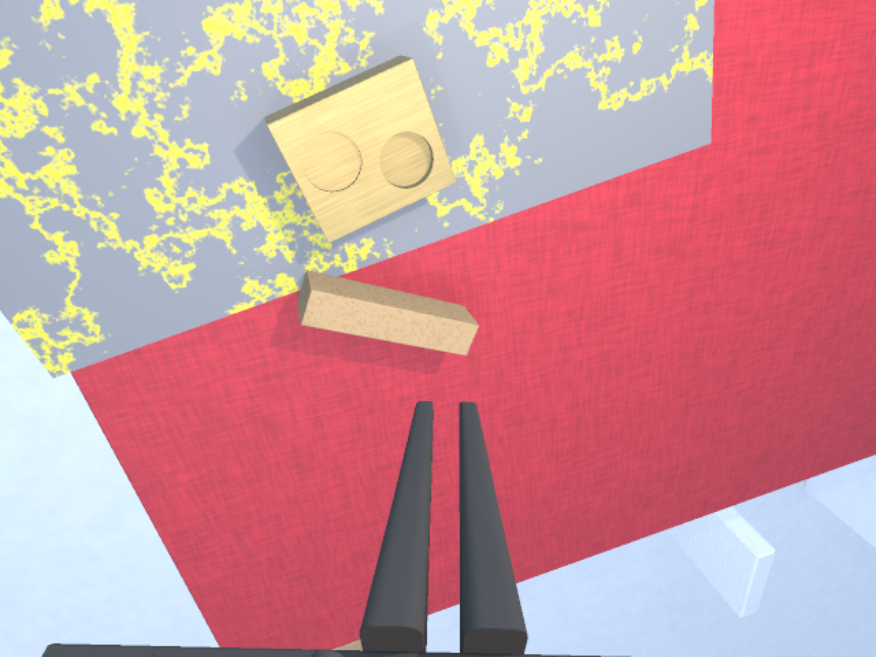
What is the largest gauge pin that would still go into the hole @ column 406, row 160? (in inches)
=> 1.6
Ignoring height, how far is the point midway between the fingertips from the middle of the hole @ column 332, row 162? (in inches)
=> 0.4
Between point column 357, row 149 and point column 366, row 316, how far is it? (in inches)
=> 5.2
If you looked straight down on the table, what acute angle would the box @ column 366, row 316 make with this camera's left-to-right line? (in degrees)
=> 21
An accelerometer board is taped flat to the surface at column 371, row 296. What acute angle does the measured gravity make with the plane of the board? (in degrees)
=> 1
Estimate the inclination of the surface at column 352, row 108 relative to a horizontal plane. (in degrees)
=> 0
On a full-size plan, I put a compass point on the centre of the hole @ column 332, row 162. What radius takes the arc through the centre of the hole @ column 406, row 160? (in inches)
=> 2.2
